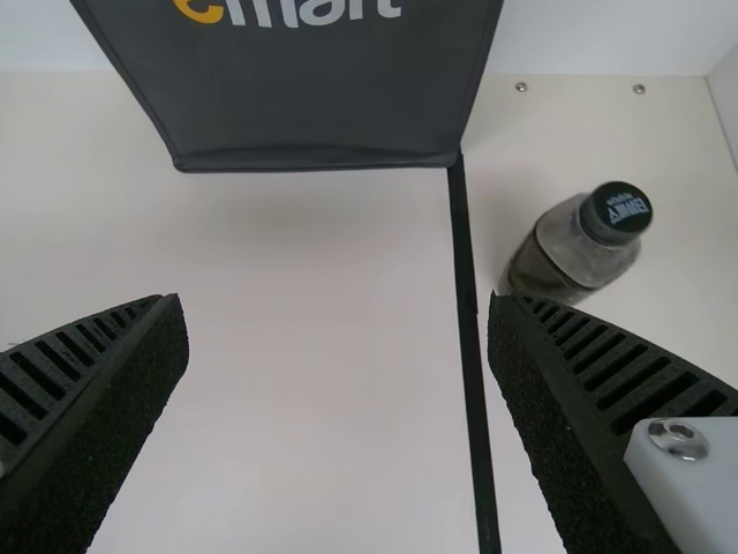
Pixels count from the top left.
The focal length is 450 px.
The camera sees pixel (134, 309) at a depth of 0.104 m.
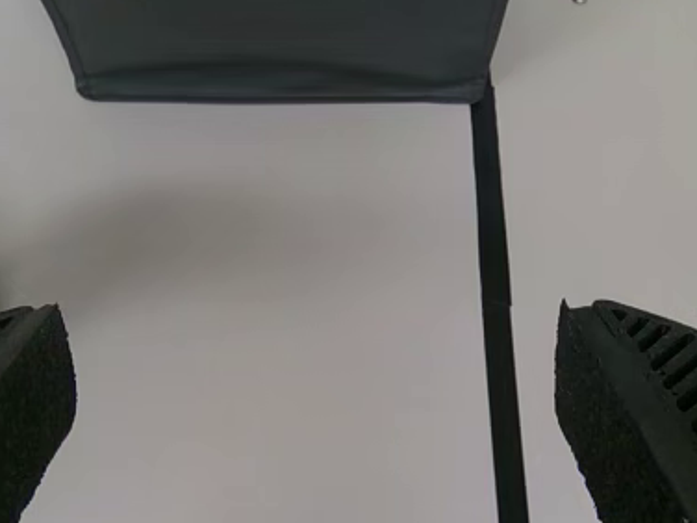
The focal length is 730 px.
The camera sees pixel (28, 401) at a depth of 0.102 m.
